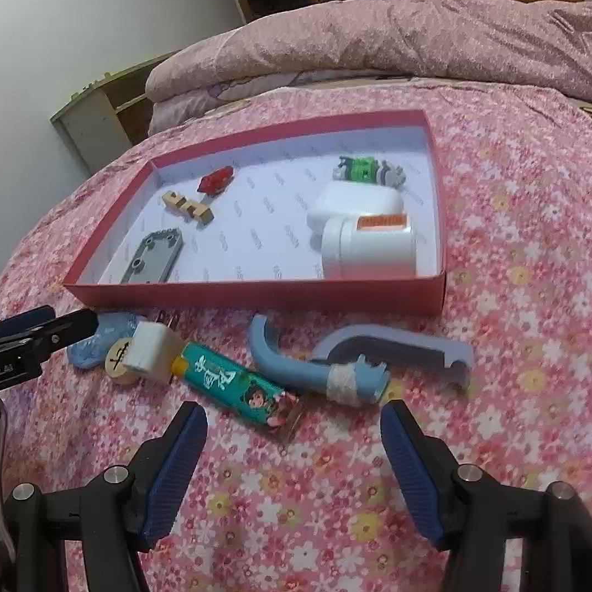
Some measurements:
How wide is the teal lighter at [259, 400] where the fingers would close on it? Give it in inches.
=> 0.8 inches
